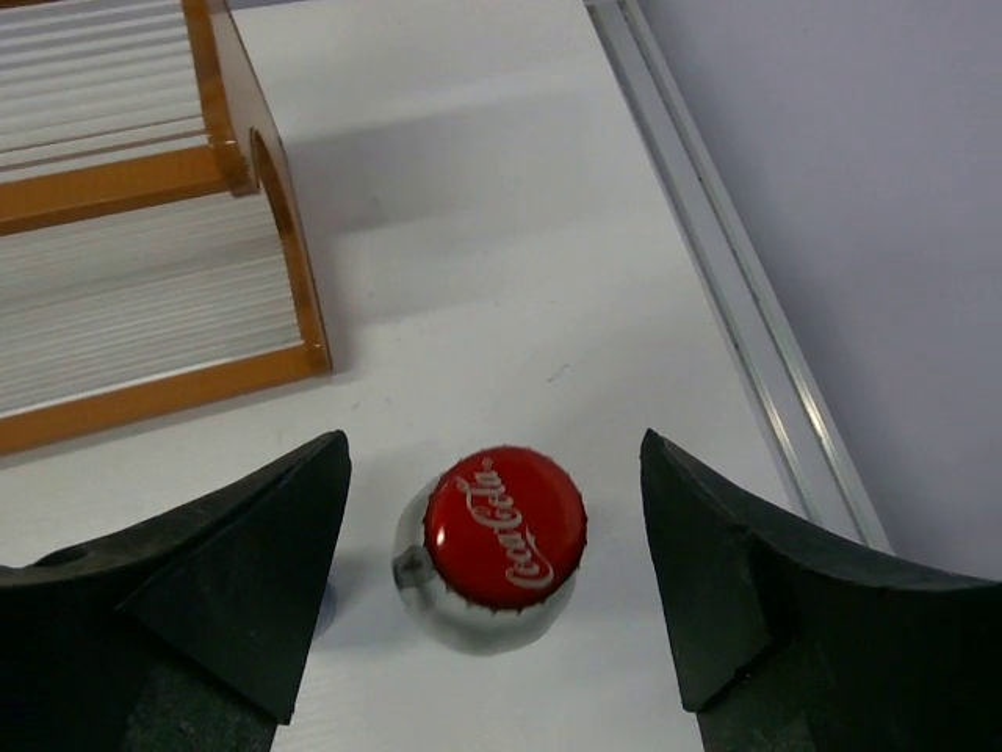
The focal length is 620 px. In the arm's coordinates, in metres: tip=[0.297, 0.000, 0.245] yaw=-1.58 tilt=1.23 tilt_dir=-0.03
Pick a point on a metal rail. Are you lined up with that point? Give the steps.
Metal rail: at (736, 298)
Spot straight below the gripper: (486, 538)
Error right in the image ≈ 0.183 m
Error up in the image ≈ 0.175 m
Image right, in the arm's axes = (cos(yaw), sin(yaw)) = (cos(-1.58), sin(-1.58)) = (-0.009, -1.000)
Image up, in the arm's axes = (-sin(yaw), cos(yaw)) = (1.000, -0.009)
Move = error right · image right + error up · image up = 0.183 · (-0.009, -1.000) + 0.175 · (1.000, -0.009) = (0.173, -0.185) m
Goal = tip + move = (0.297, 0.000) + (0.173, -0.185) = (0.470, -0.185) m
Length of the move = √(0.173² + (-0.185)²) = 0.253 m
Lined up (within 0.02 m)? 0.253 ≥ 0.02, so no
